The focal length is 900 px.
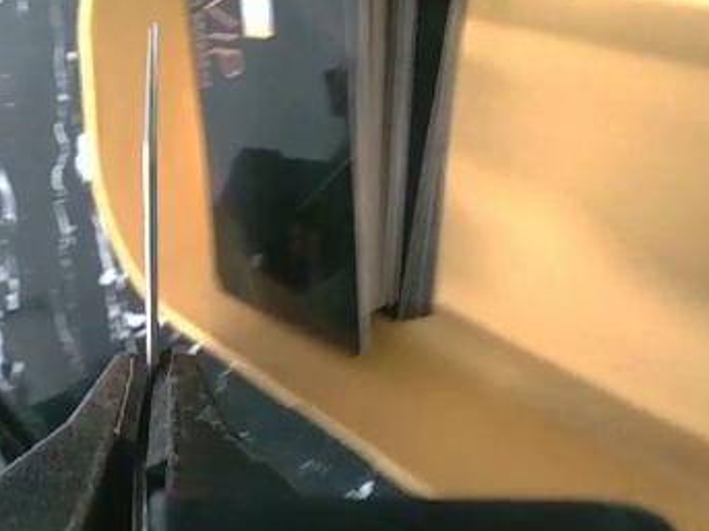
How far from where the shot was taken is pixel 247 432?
1.000 ft

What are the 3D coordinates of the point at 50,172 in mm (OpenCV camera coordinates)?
(-124, -38, 351)

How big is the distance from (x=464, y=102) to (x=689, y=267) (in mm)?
54

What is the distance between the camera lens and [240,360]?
21.2 cm

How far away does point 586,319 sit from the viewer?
7.50 inches

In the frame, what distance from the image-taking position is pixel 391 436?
0.623 feet

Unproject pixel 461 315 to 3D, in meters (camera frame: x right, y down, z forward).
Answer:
(0.024, 0.011, 0.214)

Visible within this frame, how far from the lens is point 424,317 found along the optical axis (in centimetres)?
21.8

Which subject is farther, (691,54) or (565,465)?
(565,465)

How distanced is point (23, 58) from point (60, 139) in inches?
1.44

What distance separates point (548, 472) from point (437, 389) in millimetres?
31

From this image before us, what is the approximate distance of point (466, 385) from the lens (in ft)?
0.69

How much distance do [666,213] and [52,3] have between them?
0.23m

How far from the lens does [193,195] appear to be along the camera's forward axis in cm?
24.4

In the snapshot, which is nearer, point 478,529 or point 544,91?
point 478,529

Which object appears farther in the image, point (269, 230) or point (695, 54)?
point (269, 230)

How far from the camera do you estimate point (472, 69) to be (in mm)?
187

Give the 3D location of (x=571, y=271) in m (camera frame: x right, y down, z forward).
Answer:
(0.042, 0.001, 0.189)

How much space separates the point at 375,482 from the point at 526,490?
0.09m

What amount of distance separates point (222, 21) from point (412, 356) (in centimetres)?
8.8

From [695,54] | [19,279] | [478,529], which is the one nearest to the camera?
[478,529]

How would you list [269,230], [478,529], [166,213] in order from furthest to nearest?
[166,213]
[269,230]
[478,529]

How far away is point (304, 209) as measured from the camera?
0.652 feet
